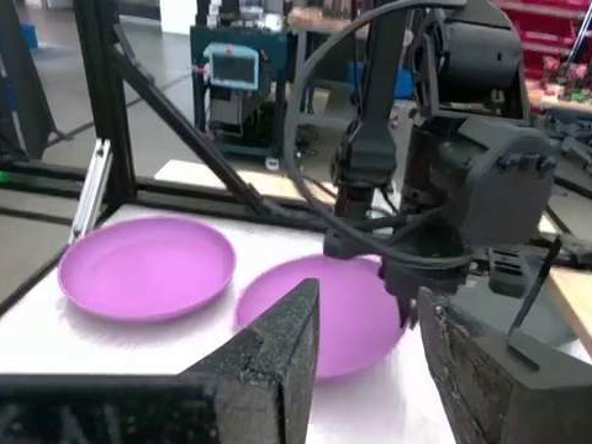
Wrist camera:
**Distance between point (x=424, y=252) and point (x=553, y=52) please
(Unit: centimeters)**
392.6 cm.

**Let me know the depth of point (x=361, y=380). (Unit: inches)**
15.2 in.

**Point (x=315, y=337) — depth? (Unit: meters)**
0.092 m.

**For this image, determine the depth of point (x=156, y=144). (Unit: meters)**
2.784 m.

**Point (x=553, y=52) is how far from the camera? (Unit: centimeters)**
323.9 cm.

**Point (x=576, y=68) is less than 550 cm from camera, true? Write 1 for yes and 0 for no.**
1

